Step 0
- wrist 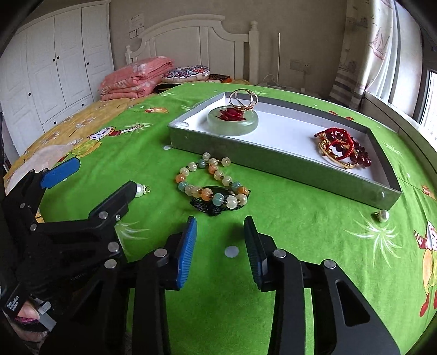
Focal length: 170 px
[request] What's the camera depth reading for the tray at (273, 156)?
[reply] The tray at (273, 156) sits about 15.5cm away.
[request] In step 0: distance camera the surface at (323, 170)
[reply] Maybe 13.8cm.
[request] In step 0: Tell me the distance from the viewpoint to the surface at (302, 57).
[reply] About 93.5cm.
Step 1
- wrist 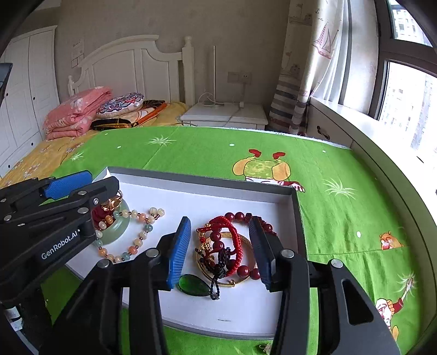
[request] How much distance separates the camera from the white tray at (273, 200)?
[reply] About 21.6cm.
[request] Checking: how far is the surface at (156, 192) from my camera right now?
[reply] The surface at (156, 192) sits about 23.4cm away.
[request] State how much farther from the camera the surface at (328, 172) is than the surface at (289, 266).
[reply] The surface at (328, 172) is 21.7cm farther back.
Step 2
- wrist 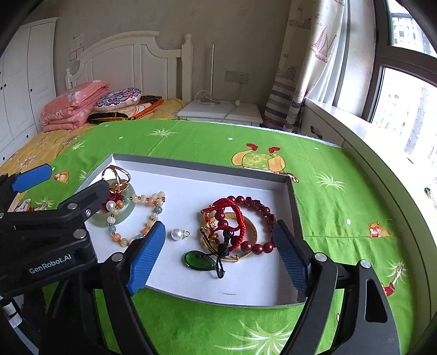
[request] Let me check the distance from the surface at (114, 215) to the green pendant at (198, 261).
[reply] Roughly 11.6cm.
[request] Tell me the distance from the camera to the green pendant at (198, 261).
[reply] Estimated at 15.3cm.
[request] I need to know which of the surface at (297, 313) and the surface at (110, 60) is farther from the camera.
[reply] The surface at (110, 60) sits farther back.
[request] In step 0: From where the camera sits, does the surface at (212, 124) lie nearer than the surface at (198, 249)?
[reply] no
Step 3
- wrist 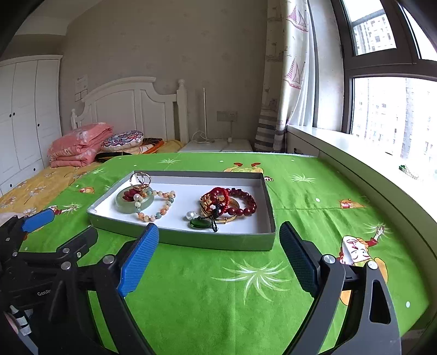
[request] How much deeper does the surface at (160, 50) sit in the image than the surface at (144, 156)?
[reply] Estimated 57.2cm.
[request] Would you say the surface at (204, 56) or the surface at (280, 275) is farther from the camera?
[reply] That would be the surface at (204, 56).
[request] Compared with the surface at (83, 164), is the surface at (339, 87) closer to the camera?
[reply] yes
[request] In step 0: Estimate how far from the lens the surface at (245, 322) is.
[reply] It's roughly 7.8cm from the lens.
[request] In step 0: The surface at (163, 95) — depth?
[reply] Approximately 42.1cm.
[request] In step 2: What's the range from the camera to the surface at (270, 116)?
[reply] It's 97.4cm away.
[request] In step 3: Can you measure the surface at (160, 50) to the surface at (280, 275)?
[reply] They're about 175.0cm apart.
